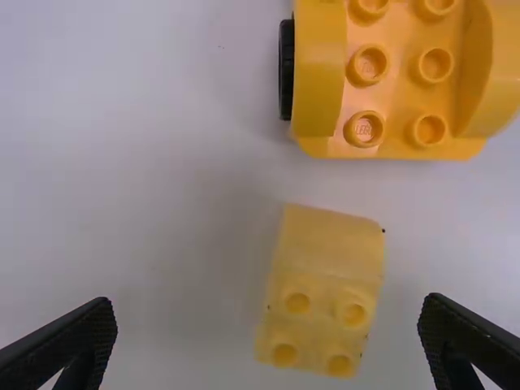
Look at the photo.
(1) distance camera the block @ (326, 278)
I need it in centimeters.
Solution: 8.8
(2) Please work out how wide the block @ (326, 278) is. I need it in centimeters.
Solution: 3.1
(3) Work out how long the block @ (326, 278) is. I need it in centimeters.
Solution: 4.8
